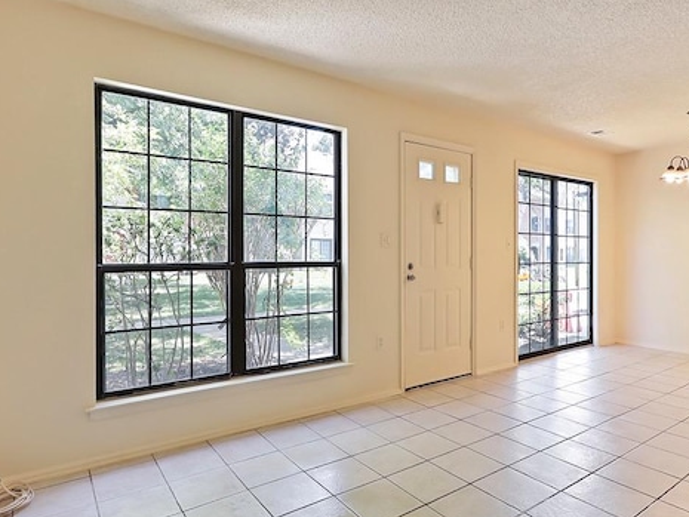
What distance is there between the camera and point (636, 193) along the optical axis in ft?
19.0

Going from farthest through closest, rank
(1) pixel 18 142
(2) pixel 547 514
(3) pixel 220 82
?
(3) pixel 220 82 → (1) pixel 18 142 → (2) pixel 547 514

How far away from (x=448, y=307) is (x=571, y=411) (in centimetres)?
137

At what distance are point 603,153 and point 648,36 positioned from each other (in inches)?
137

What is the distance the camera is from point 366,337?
3839 millimetres

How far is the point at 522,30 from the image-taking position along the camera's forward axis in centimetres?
271

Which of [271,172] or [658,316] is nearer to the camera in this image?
[271,172]

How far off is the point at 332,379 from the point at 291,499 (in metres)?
1.33

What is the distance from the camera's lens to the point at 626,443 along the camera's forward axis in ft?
9.47

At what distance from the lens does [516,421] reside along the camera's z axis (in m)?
3.31

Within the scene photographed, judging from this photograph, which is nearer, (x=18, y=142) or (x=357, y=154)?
(x=18, y=142)

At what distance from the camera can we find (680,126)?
4.59m

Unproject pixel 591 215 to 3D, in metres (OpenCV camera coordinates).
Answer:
(3.24, -0.56, 5.91)

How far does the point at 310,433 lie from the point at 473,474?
1133 mm

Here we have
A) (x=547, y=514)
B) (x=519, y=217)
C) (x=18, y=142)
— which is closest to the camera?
(x=547, y=514)

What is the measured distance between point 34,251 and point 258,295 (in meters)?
1.33

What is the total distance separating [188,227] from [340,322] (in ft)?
4.48

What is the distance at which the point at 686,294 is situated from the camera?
5.34 meters

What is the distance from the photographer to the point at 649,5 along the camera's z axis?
7.76 ft

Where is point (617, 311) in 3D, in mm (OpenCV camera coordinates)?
(3661, 715, 6067)

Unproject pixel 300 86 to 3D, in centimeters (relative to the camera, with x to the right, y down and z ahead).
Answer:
(-32, -127, 347)

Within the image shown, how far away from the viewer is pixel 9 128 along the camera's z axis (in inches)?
99.6

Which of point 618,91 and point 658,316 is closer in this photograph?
point 618,91
